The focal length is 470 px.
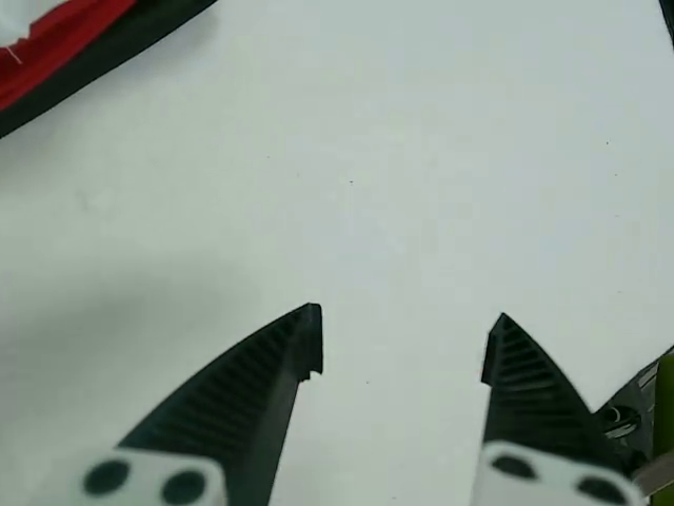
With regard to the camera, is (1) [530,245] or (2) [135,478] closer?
(2) [135,478]

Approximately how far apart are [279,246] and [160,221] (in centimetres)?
4.5

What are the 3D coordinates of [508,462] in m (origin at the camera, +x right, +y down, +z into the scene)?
(0.026, 0.034, 0.077)

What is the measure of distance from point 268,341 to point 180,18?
124 millimetres

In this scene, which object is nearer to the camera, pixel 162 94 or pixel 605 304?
pixel 162 94

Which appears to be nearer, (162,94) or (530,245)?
(162,94)

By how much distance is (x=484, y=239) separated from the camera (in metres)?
0.228

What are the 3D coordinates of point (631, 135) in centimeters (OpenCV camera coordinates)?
(16.3, -6.7, 27.2)

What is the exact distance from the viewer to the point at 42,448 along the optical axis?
0.505 feet

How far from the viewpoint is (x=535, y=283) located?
0.787 feet

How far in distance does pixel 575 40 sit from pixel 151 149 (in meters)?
0.225

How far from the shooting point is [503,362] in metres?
0.104

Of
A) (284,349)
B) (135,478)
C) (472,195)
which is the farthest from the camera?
(472,195)

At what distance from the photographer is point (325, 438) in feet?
0.634

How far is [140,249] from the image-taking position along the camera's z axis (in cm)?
16.8

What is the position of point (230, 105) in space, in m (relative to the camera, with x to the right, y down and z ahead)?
(-0.044, -0.056, 0.182)

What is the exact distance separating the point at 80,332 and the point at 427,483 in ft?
0.507

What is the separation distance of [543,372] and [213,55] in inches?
6.18

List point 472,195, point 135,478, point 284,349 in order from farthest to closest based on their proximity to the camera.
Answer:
point 472,195 > point 284,349 > point 135,478

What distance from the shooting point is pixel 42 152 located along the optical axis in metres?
0.157

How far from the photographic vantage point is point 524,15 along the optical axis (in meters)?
0.242

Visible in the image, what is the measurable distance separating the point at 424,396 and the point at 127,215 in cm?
14.3

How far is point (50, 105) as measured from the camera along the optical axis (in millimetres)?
153
